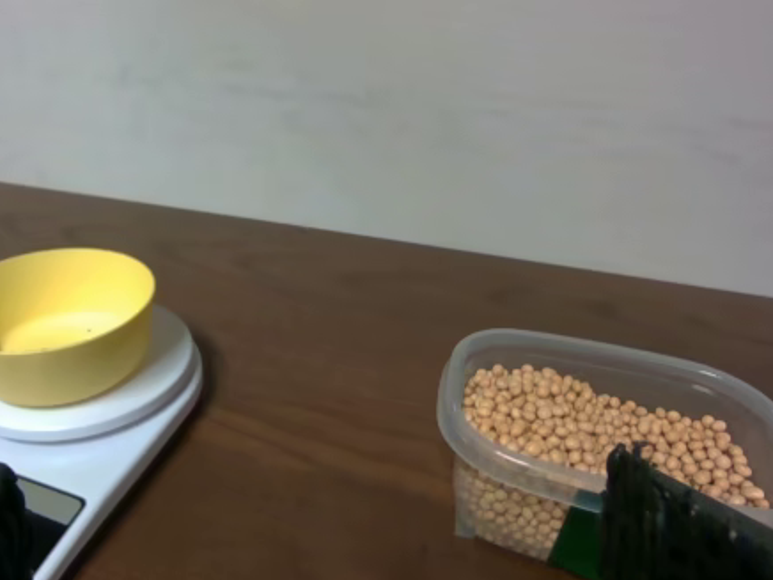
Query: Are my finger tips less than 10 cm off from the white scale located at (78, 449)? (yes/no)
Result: No.
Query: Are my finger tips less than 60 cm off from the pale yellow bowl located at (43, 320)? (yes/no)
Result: Yes.
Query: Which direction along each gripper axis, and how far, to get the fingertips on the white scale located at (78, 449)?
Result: Left 12.1 cm, down 12.1 cm and forward 17.7 cm.
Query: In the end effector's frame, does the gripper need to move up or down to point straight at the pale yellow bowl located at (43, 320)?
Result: Down.
